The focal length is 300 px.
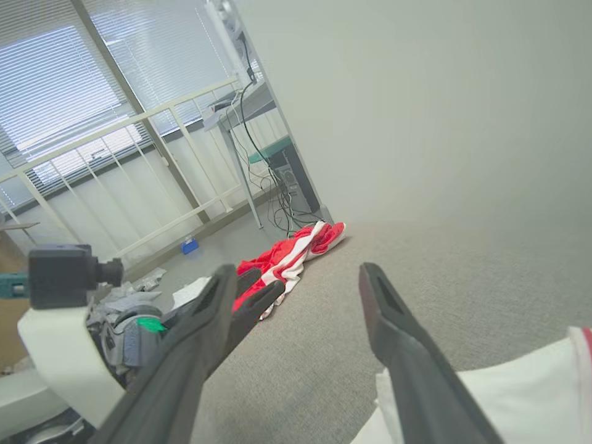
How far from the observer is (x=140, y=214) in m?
2.426

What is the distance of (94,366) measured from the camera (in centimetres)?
14.1

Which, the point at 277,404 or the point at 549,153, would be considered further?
the point at 549,153

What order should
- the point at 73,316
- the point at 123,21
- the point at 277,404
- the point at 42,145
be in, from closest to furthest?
the point at 73,316
the point at 277,404
the point at 42,145
the point at 123,21

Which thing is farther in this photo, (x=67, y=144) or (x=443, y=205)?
(x=67, y=144)

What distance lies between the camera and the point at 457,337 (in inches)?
9.81

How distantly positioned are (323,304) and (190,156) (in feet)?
8.158

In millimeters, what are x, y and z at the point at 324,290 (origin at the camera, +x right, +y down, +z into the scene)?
(38, 94, 410)

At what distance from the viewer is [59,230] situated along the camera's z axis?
2.133 metres

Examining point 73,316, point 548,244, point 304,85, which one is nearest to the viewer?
point 73,316

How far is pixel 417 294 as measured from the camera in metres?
0.322

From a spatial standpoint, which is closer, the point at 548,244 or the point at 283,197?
the point at 548,244

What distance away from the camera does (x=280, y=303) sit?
0.432m

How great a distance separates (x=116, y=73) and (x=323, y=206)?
2004 mm

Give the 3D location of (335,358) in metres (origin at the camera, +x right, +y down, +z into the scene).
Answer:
(0.039, 0.134, 0.289)

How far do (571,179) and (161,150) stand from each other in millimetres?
2542

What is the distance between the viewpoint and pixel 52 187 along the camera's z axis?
6.912 feet

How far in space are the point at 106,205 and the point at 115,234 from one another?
229mm

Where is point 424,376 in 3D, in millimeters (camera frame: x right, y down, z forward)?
(29, 35, 65)

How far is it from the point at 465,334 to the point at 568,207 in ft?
1.621

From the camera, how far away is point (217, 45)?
264.0 cm

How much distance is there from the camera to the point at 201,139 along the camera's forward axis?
263.6 cm

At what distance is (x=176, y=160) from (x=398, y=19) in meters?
2.241
